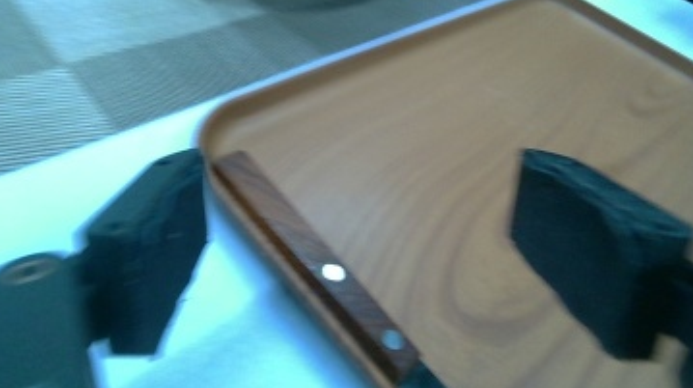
What's the actual width across the dark wooden handle at x=392, y=352, in cm? Number only.

1.3

What would a ruler say the dark wooden handle at x=392, y=352 is, lengthwise, in cm? Number only.

9.6

How far from the camera would you say the dark wooden handle at x=392, y=352 is, in cm? Number only.

12.6

